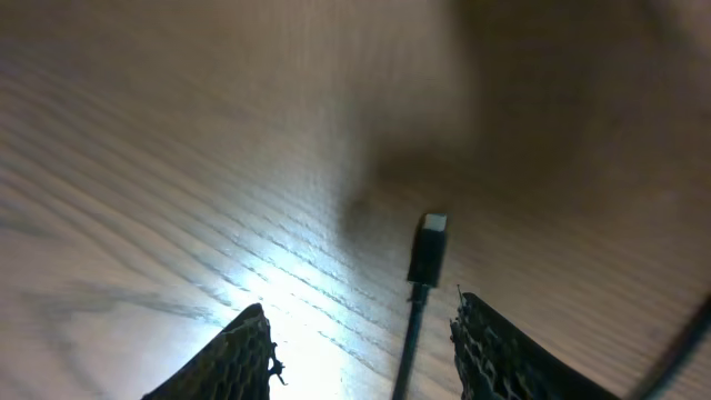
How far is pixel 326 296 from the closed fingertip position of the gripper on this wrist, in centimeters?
6.3

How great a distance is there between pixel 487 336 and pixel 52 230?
7.23 inches

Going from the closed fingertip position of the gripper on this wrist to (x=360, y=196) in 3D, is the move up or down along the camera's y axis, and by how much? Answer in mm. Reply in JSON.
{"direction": "up", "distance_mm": 36}

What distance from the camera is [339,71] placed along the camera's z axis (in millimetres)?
149

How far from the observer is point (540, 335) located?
6.04 inches

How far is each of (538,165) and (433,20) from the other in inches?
2.87

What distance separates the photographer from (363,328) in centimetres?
15.7

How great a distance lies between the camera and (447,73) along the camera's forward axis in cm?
14.7

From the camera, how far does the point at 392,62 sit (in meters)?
0.148

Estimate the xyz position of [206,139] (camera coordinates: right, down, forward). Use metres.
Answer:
(-0.062, -0.025, 0.154)

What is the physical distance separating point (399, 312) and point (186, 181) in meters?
0.108

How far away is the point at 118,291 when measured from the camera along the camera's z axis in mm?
161

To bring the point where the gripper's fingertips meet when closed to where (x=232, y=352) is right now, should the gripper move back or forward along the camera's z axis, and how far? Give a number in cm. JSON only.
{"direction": "back", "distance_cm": 2.4}

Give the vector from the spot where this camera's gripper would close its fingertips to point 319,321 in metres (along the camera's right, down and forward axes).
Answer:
(-0.014, 0.019, 0.063)

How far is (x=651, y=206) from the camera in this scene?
0.147m

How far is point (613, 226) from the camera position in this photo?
5.85 inches

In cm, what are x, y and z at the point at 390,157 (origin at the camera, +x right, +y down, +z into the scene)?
(1.6, -1.7, 15.1)

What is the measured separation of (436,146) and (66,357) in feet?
0.630

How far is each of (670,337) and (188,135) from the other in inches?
8.73

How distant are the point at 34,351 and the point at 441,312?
0.610 feet

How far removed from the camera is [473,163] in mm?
149

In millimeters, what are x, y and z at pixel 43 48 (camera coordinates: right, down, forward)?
(-133, -65, 154)
